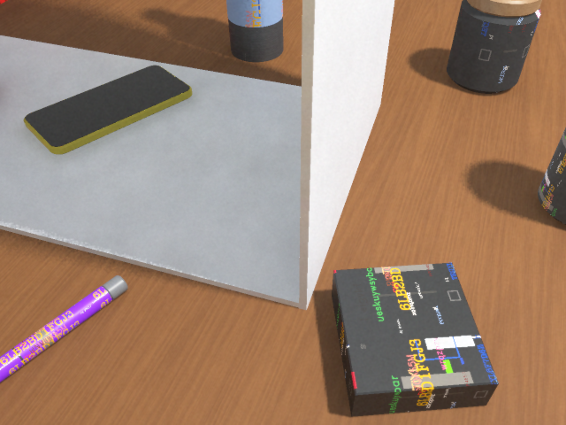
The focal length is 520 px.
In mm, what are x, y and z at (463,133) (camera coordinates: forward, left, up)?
(478, -168, 73)

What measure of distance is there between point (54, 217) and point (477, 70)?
15.96 inches

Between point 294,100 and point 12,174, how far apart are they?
0.848 feet

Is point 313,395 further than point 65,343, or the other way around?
point 65,343

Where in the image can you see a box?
(409,340)

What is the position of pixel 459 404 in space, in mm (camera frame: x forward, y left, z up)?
(288, -99, -107)

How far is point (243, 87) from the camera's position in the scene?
20.83 inches

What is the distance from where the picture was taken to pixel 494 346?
1.049ft

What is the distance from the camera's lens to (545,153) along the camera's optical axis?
0.455 m

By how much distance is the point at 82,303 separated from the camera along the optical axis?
0.334 metres

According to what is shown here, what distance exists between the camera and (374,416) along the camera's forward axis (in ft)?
0.952

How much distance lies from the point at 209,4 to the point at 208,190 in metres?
0.369

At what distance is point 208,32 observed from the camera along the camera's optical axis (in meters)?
0.628

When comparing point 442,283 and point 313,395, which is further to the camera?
point 442,283

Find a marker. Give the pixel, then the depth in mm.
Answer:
(26, 351), 312 mm

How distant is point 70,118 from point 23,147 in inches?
1.87

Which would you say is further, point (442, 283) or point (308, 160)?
point (442, 283)

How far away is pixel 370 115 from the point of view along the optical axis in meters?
0.455

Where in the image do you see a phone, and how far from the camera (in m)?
[105,109], 0.488 m

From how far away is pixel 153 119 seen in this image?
49.1 cm
